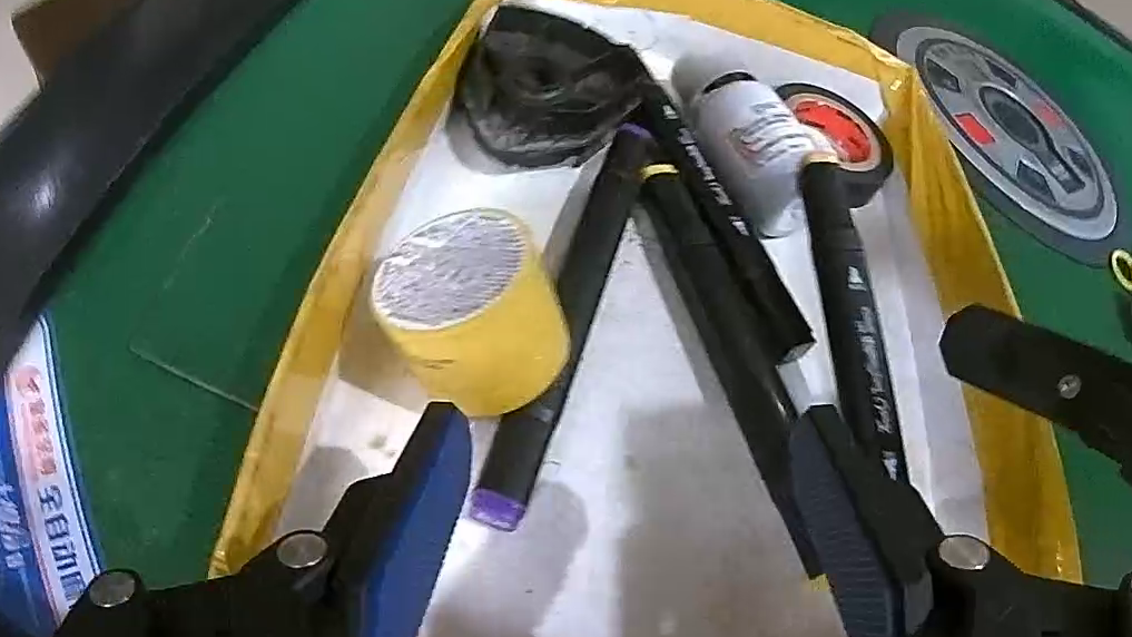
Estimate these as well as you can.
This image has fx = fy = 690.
Operator: To guard the yellow tape roll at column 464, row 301 against a sideways collision with the white bottle at column 755, row 145, on which side of the yellow tape roll should a bumper go, left or right?
Robot: right
Operator: If a torch held at the camera lights two identical objects, which ends up lit more weakly, the yellow tape roll or the white bottle at column 755, row 145?
Robot: the white bottle
Operator: Would the yellow tape roll have to move rightward in the image to sit directly above or below the white bottle at column 755, row 145?
Robot: yes
Operator: A time-of-flight sensor at the camera times light round trips. Which gives the longer round trip: the yellow tape roll or the white bottle at column 755, row 145?
Robot: the white bottle
Operator: Trimming the image upward from its lower edge, which of the yellow tape roll or the white bottle at column 755, row 145 is the first to be trimmed off?
Robot: the yellow tape roll
